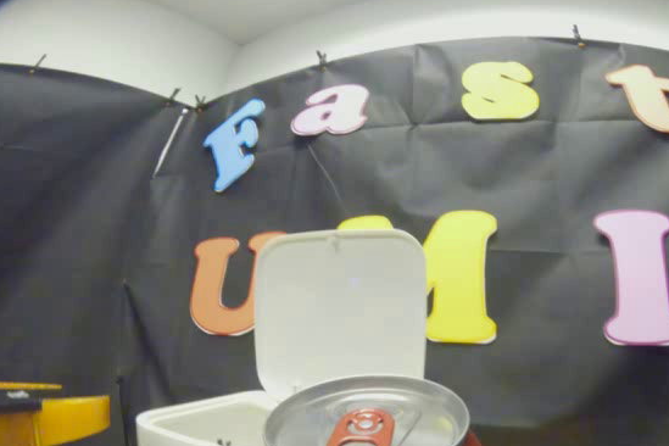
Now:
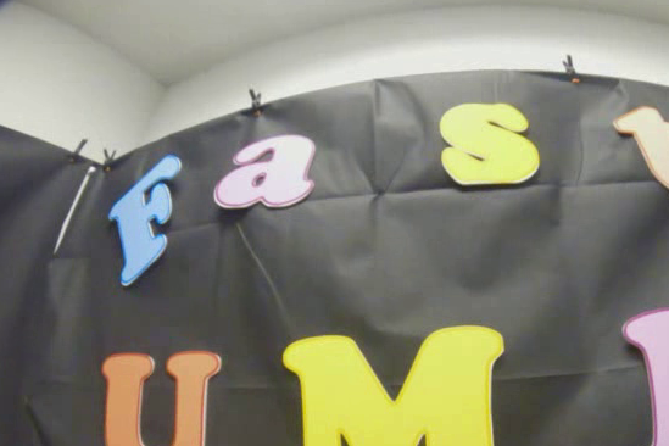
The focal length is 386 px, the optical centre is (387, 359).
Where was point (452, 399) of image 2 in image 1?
[455, 262]
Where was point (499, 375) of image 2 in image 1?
[492, 247]
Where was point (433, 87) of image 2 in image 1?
[460, 49]
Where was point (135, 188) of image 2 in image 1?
[226, 123]
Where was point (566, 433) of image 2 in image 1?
[541, 295]
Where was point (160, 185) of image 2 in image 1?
[247, 120]
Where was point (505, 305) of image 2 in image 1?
[502, 200]
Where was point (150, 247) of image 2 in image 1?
[240, 164]
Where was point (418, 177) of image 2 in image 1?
[444, 114]
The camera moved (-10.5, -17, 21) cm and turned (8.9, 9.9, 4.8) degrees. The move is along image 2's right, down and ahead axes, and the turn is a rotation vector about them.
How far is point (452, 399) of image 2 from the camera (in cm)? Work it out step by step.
In image 1: (455, 262)
Lens distortion: too large to triangulate
Estimated depth ≈ 56.5 cm
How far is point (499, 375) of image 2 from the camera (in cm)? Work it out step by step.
In image 1: (492, 247)
Lens distortion: too large to triangulate
Estimated depth ≈ 55.9 cm
